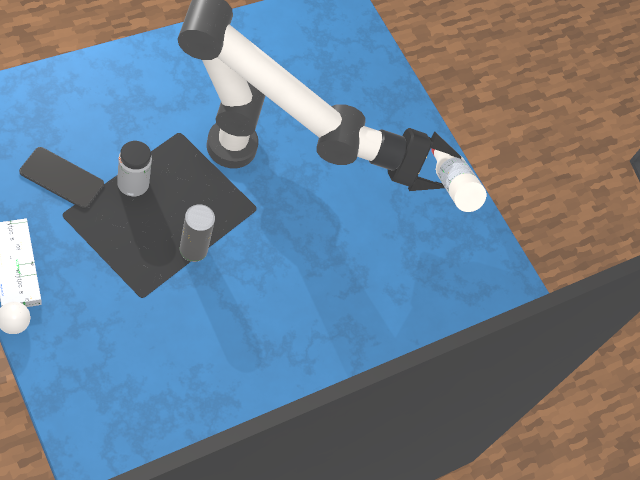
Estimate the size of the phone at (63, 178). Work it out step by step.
Real size ~ 14.8 cm
Edge pixels: (27, 159), (95, 195)
Size in the image = sqrt((95 - 27)**2 + (195 - 159)**2) = 77 px
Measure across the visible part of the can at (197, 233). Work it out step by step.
Real size ~ 5.0 cm
Edge pixels: (183, 230), (210, 236)
Size in the image = sqrt((210 - 183)**2 + (236 - 230)**2) = 28 px
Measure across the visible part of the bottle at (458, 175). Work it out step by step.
Real size ~ 5.7 cm
Edge pixels: (444, 185), (470, 168)
Size in the image = sqrt((470 - 444)**2 + (185 - 168)**2) = 31 px
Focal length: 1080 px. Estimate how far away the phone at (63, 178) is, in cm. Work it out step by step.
Depth = focal length * real size / size in the image = 1080 * 14.8 / 77 = 207.6 cm
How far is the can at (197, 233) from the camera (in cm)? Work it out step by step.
Depth = focal length * real size / size in the image = 1080 * 5.0 / 28 = 192.9 cm
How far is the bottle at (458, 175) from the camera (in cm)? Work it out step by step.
Depth = focal length * real size / size in the image = 1080 * 5.7 / 31 = 198.6 cm
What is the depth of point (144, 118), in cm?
216.2
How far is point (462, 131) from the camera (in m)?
3.231
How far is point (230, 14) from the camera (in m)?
1.870
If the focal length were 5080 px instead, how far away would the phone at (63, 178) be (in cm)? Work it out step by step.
Depth = focal length * real size / size in the image = 5080 * 14.8 / 77 = 976.4 cm
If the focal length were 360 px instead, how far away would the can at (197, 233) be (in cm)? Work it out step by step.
Depth = focal length * real size / size in the image = 360 * 5.0 / 28 = 64.3 cm
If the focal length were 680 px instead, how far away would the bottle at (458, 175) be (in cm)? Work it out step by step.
Depth = focal length * real size / size in the image = 680 * 5.7 / 31 = 125.0 cm
